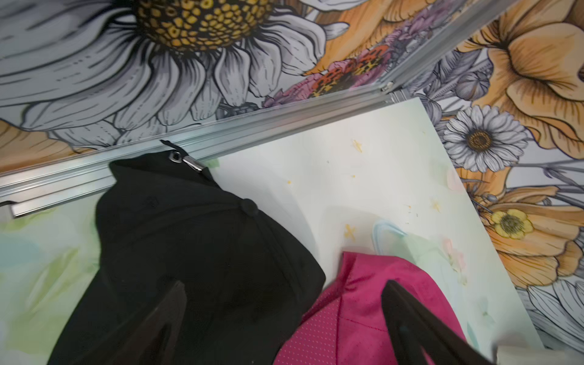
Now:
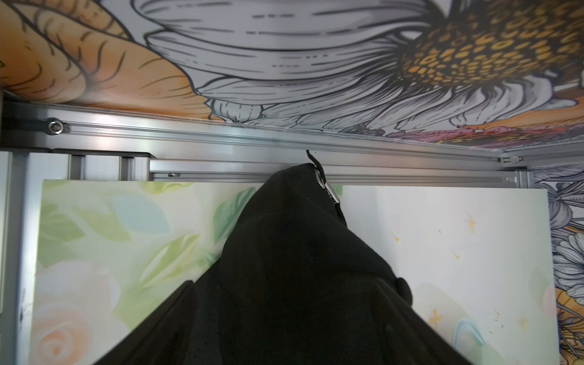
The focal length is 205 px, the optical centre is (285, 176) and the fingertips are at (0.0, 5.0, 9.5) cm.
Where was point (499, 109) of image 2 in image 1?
[303, 49]
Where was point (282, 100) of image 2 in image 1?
[115, 108]
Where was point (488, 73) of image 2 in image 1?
[237, 25]
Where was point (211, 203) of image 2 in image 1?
[83, 216]
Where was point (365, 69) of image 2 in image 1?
[138, 56]
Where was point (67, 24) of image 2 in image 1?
out of view
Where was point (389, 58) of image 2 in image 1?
[143, 41]
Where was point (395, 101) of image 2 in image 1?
[211, 73]
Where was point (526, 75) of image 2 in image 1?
[269, 17]
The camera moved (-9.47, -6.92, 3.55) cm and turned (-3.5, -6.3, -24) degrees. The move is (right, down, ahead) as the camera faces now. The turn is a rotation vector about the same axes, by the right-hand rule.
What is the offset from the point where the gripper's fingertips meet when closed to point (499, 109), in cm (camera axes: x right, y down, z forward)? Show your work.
Same point in image 1: (303, 49)
Lens distortion: small
Corrected for the turn = (303, 49) rotated by (3.5, 6.3, 24) degrees = (383, 52)
Shift in x = 383 - 499 = -116 px
Pixels from centre = 383 - 285 = 98 px
Depth = (focal length * move right - pixels from centre * move ahead) / shift = (205 * (-9.47) - 98 * 3.55) / (-116) = (-1941.35 - 347.9) / (-116) = -2289.25 / (-116) = 19.7 cm
Right of the camera ≈ 20.6 cm
Down from the camera ≈ -6.0 cm
From the fingertips = (right, down, depth) - fingertips = (20.6, -6.0, 19.7) - (0.0, 5.0, 9.5) = (20.6, -11.0, 10.2) cm
Between the fingers? no
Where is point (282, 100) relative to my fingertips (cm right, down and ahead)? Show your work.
Same point in image 1: (115, 108)
Lens distortion: small
Corrected for the turn = (115, 108) rotated by (3.5, 6.3, 24) degrees = (187, 43)
Shift in x = 187 - 282 = -95 px
Pixels from centre = 187 - 285 = -98 px
Depth = (focal length * move right - pixels from centre * move ahead) / shift = (205 * (-9.47) - (-98) * 3.55) / (-95) = (-1941.35 - (-347.9)) / (-95) = -1593.45 / (-95) = 16.8 cm
Right of the camera ≈ -0.3 cm
Down from the camera ≈ -5.8 cm
From the fingertips = (right, down, depth) - fingertips = (-0.3, -5.8, 16.8) - (0.0, 5.0, 9.5) = (-0.3, -10.8, 7.3) cm
Between the fingers? no
